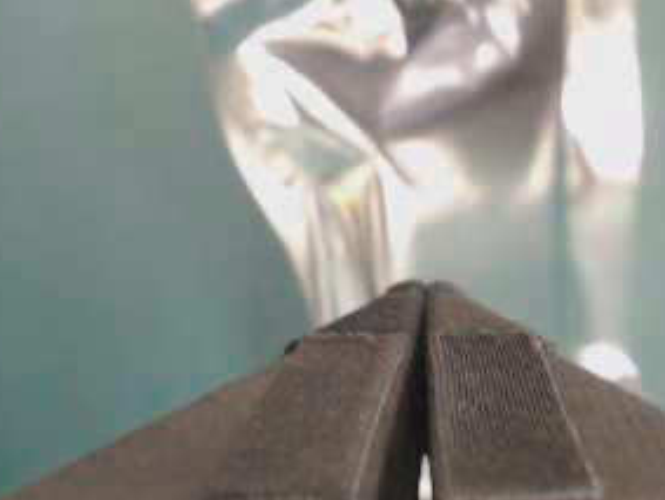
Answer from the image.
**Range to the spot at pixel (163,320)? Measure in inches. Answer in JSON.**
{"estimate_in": 15.9}

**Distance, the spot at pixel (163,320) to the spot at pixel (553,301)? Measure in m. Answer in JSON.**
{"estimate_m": 0.104}

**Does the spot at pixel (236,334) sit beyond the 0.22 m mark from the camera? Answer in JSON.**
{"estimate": true}

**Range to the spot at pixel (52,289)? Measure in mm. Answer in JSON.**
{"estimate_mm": 408}

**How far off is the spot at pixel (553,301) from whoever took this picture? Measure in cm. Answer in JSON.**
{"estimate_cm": 39.6}

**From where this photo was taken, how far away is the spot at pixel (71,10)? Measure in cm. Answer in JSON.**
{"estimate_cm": 45.7}

